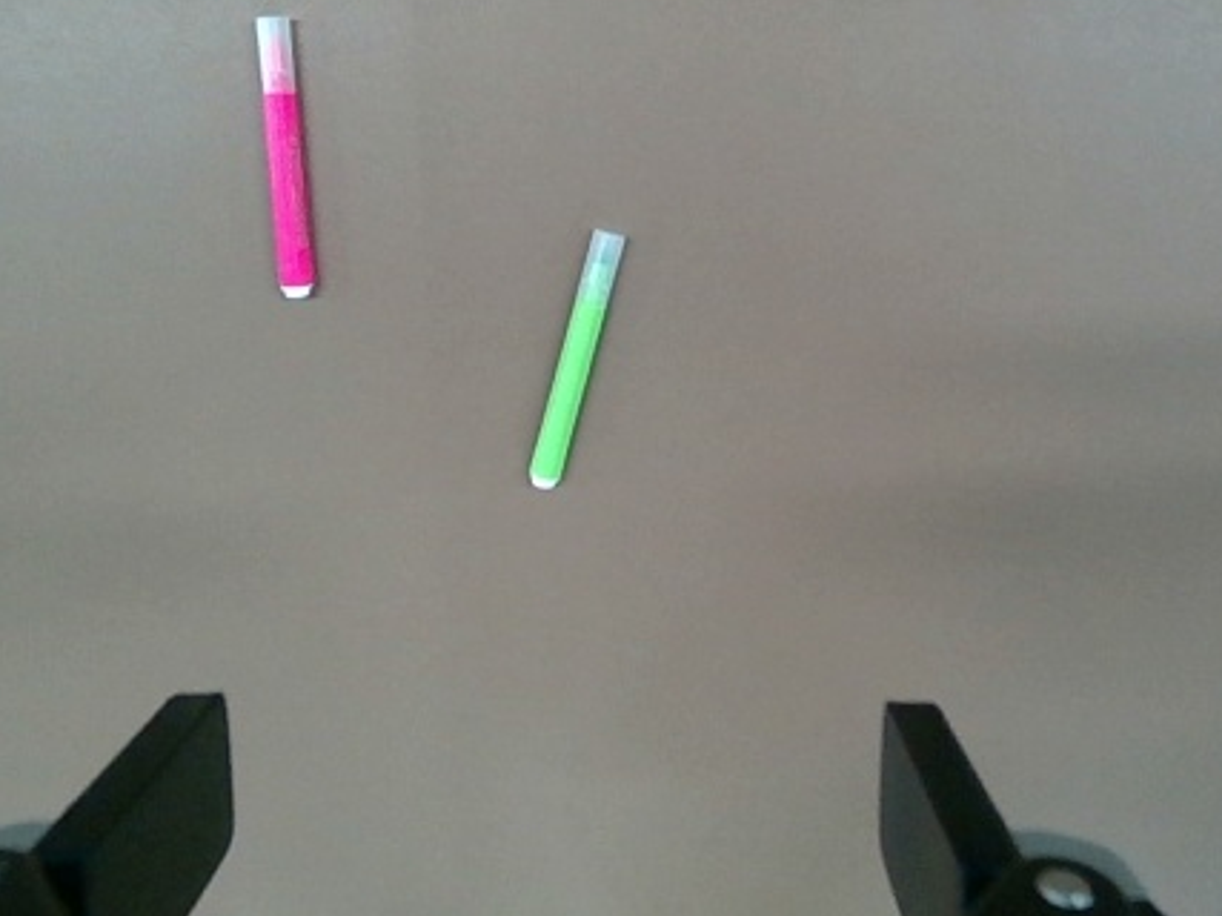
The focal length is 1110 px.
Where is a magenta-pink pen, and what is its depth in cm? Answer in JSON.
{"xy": [296, 261], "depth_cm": 53.4}
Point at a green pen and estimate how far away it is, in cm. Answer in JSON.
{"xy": [608, 247], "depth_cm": 53.7}
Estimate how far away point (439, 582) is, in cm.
57.6
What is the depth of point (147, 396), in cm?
55.7
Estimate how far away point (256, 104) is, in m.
0.53
